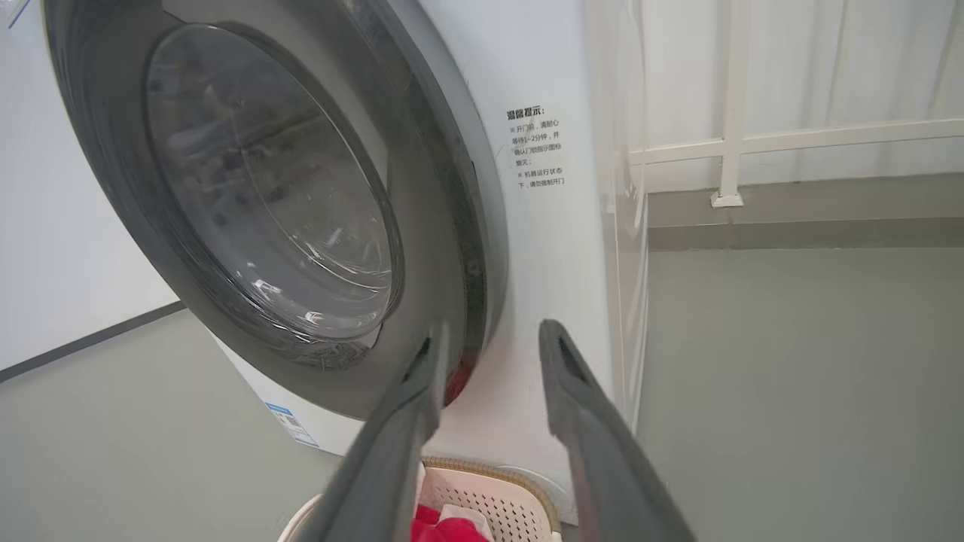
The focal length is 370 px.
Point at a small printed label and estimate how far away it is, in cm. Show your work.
Location: (537, 145)
Edge pixels: (535, 105), (538, 188)
Span in pixels = √((538 − 535)² + (188 − 105)²) = 83 px
Physical span ≈ 4.9 cm
Distance = focal length × physical span / span in pixels = 370 × 4.9 / 83 = 21.8 cm
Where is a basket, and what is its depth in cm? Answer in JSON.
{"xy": [467, 484], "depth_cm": 47.3}
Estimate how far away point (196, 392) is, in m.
1.039
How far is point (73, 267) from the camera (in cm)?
139.2
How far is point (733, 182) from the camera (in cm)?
102.8
